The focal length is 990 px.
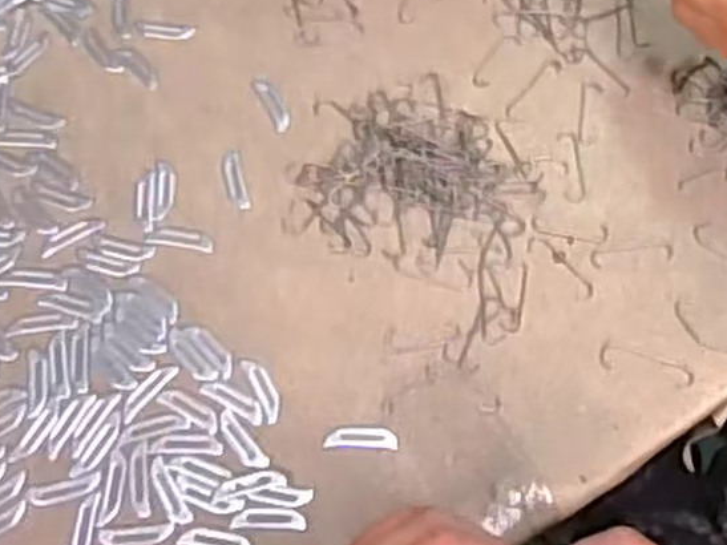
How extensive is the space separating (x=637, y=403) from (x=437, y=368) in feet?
0.332

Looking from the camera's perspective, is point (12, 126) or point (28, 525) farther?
point (12, 126)

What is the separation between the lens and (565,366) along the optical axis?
50.4 cm

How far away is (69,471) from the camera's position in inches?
19.56

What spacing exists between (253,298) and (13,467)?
0.140m

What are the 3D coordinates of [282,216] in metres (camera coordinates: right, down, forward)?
(-0.043, -0.031, 0.538)

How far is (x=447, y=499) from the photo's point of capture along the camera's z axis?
1.580ft

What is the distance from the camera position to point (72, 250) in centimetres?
53.5

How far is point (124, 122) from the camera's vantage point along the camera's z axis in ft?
1.850

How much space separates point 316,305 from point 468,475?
11.6 cm

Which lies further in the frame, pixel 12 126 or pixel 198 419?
pixel 12 126

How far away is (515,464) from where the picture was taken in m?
0.485

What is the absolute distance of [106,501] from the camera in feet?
1.607

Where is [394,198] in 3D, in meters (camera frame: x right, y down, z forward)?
(0.017, -0.041, 0.540)

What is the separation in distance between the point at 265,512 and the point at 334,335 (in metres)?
0.093

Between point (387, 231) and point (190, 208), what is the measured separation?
0.108 metres

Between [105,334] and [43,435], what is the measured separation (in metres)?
0.057

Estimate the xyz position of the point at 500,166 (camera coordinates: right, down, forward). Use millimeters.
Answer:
(76, -59, 543)

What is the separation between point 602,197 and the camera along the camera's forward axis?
1.764 ft

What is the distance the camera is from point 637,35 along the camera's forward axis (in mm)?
577
